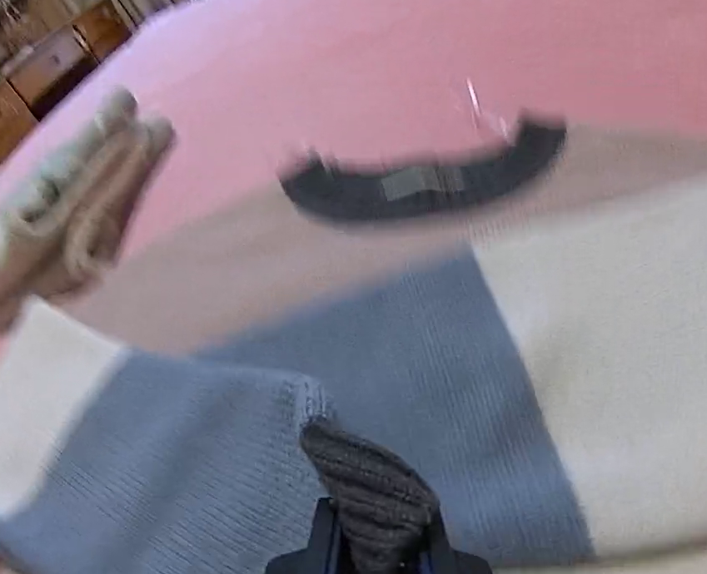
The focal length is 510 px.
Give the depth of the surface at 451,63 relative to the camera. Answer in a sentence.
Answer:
The camera is 38.0 cm from the surface at 451,63.
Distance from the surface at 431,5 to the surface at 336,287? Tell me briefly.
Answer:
41.2 cm or so.
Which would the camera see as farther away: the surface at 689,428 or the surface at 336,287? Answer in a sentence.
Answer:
My answer is the surface at 336,287.
